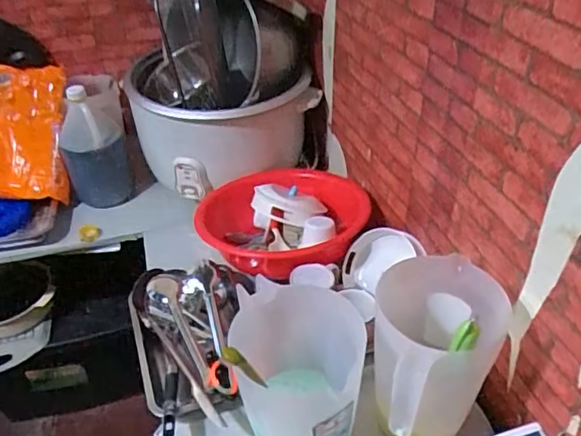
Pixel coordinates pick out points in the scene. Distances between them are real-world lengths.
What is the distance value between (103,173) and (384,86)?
64.7 centimetres

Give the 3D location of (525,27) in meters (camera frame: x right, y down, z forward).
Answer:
(0.275, -0.224, 0.625)

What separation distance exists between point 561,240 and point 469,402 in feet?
0.784

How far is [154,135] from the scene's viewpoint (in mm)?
1153

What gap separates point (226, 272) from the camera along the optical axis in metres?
1.045

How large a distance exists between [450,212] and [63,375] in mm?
1138

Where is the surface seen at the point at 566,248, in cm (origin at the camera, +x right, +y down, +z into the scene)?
(32.2, 3.5, 62.1)

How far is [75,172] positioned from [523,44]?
37.63 inches

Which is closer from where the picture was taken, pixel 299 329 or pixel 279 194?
pixel 299 329

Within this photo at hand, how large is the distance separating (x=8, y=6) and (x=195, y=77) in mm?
450

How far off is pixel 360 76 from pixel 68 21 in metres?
0.636

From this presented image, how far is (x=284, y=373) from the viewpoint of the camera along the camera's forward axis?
789 millimetres

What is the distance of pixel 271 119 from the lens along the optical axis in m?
1.223

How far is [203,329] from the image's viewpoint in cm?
97.4

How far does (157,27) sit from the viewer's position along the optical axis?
3.808 feet

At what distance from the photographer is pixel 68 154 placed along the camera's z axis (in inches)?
45.91

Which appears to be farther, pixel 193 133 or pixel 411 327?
pixel 193 133

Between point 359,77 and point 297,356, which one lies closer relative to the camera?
point 297,356

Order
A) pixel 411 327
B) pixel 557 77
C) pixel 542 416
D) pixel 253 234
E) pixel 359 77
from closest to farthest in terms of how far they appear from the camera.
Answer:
pixel 557 77
pixel 542 416
pixel 411 327
pixel 359 77
pixel 253 234

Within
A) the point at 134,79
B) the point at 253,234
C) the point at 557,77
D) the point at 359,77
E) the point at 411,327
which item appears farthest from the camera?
the point at 134,79

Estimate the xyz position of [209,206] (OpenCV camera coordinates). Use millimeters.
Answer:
(-188, -26, 1225)

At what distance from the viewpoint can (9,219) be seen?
1187 millimetres

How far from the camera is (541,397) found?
0.716 metres
